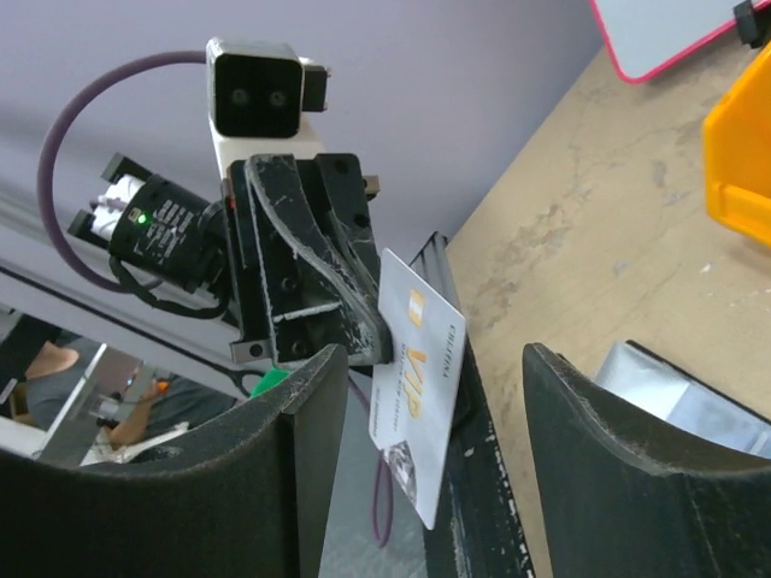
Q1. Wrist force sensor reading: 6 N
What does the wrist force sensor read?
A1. 6 N

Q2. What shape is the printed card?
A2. Flat and rectangular

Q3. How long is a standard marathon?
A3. About 42.2 km

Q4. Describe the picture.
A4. Seen past two dark gripper fingers, another robotic gripper holds a white printed card near a worn tabletop, with a yellow object to the right and a person in the background.

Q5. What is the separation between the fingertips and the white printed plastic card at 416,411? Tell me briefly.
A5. 3.4 cm.

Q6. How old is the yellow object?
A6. I can't tell its age from a photo.

